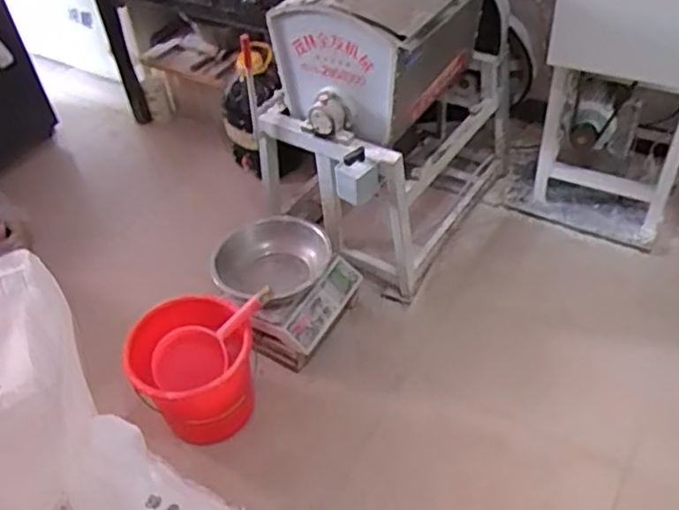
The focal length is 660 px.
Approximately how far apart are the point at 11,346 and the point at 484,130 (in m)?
1.853

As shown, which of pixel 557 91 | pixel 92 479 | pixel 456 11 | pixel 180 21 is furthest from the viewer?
pixel 180 21

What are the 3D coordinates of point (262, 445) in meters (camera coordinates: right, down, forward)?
(-0.208, 0.516, 1.786)

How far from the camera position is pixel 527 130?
2.728m

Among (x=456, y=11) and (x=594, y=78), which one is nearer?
(x=456, y=11)

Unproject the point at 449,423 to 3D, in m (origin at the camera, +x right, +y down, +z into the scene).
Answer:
(0.307, 0.470, 1.840)

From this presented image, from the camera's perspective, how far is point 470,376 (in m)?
1.945

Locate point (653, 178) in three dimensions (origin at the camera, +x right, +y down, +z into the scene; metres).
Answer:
(1.146, -0.280, 2.407)

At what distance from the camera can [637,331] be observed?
2.158 metres

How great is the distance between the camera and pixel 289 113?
1.996 m

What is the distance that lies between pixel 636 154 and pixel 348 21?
1297 mm

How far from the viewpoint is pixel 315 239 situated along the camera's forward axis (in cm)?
193.5

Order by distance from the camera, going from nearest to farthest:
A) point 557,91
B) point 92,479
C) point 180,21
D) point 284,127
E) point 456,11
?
point 92,479 < point 456,11 < point 284,127 < point 557,91 < point 180,21

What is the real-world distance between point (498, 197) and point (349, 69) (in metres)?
0.958

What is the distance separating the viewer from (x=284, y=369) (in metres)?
1.952

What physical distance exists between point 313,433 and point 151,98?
162.9 centimetres

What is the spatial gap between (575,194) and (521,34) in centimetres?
65.4

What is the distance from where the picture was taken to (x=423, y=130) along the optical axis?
2.654 metres

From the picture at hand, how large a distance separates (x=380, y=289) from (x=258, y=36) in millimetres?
962

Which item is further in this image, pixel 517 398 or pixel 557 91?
pixel 557 91

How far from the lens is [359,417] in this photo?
1.865 meters

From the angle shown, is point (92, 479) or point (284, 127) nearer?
point (92, 479)

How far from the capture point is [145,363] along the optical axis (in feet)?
5.774
